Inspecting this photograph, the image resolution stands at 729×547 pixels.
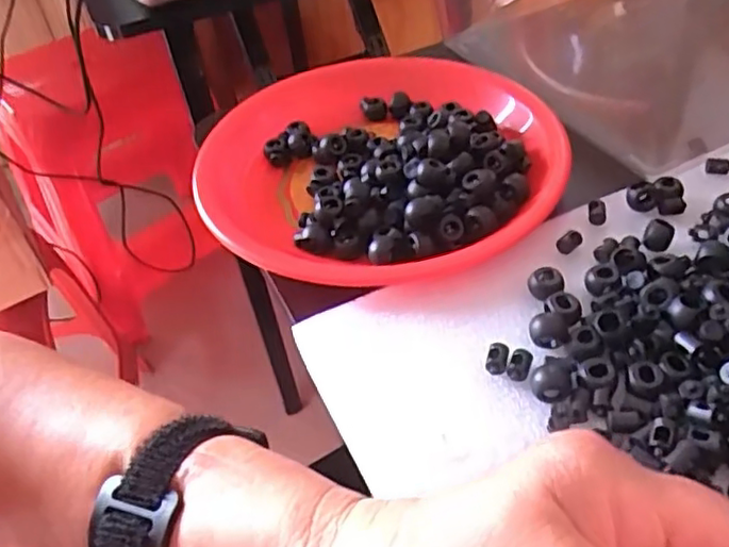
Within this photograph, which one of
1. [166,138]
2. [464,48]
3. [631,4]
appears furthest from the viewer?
[166,138]

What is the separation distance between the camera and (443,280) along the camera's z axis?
1.134 ft

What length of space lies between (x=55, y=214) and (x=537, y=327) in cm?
95.6

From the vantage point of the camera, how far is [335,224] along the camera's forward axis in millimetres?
383

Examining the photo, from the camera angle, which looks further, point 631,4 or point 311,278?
point 631,4

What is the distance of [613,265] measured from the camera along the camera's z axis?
1.098 feet

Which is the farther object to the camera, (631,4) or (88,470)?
(631,4)

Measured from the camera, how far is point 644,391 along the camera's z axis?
28.6cm

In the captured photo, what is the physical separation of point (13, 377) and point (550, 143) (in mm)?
321

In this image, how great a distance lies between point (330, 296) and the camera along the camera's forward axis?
34.9 cm

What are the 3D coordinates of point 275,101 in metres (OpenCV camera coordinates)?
(-0.064, -0.124, 0.479)

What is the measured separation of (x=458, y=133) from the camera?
1.322ft

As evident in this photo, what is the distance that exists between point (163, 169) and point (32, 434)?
1.275 metres

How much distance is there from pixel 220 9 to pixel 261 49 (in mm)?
136

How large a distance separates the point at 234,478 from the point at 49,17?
147.8 centimetres

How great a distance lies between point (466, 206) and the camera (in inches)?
14.58

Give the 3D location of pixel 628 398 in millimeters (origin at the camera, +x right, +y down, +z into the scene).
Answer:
(114, 54, 287)

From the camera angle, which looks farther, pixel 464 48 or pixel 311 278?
pixel 464 48

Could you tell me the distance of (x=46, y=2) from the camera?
1.407m

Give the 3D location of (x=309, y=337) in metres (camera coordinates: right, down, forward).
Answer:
(-0.028, 0.033, 0.343)

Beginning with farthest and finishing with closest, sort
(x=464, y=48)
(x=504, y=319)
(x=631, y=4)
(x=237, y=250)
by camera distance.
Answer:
1. (x=464, y=48)
2. (x=631, y=4)
3. (x=237, y=250)
4. (x=504, y=319)

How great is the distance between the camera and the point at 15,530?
274 mm

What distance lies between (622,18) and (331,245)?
1.015 feet
